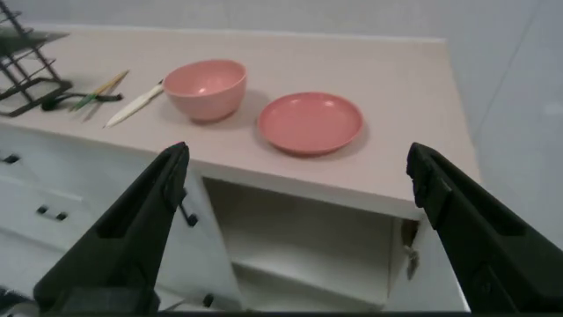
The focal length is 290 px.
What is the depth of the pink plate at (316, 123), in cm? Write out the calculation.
Real size ≈ 16.8 cm
Opposite edges: (258, 123), (361, 123)
Size in the image = 361 - 258 = 103 px
Depth = focal length · real size / size in the image = 290 · 16.8 / 103 = 47.3 cm
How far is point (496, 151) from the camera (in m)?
0.93
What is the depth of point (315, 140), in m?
0.46
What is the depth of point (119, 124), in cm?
53.9
